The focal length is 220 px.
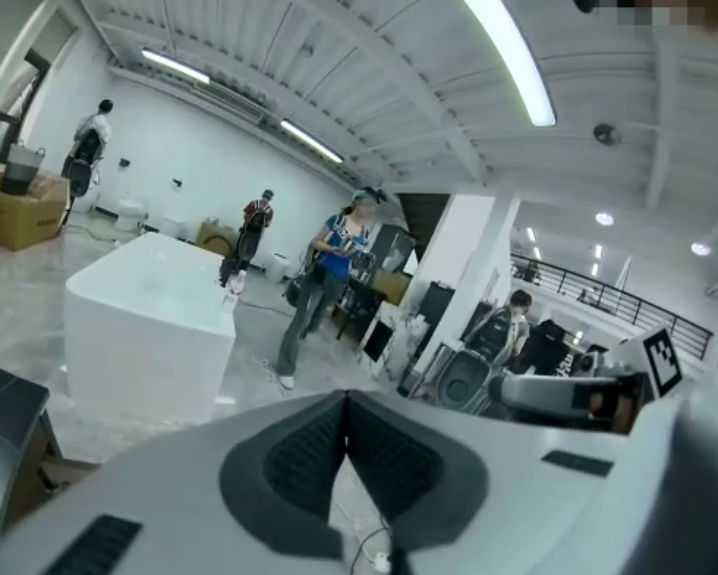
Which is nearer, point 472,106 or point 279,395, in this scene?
point 279,395

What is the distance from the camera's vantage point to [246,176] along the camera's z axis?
12.454 ft

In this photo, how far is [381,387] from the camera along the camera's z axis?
234.2 cm

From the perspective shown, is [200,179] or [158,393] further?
[200,179]

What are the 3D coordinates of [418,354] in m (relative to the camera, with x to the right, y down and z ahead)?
(0.751, 0.839, 2.704)

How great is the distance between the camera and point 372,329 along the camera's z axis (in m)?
2.692

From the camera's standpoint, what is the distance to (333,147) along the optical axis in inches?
142.03

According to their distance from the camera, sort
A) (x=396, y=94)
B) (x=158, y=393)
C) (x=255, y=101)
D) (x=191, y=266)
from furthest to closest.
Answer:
(x=255, y=101), (x=396, y=94), (x=191, y=266), (x=158, y=393)

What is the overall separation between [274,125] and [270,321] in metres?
3.848

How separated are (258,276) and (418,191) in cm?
340.6

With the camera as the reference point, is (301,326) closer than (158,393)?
No

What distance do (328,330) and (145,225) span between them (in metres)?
3.851

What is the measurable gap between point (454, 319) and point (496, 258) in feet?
2.770

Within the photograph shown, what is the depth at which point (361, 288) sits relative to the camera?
319.1cm

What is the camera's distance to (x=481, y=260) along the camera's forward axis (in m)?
2.325

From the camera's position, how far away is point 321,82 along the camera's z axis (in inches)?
83.62

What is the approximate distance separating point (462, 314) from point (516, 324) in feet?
2.365

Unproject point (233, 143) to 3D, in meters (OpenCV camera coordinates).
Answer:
(-2.383, -2.809, 3.425)

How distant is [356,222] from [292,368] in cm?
126.0

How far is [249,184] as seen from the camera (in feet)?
12.705

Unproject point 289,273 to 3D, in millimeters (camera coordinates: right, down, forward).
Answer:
(-1607, -321, 4950)

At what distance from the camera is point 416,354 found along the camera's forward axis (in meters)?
2.696

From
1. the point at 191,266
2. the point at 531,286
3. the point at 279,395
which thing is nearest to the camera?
the point at 279,395
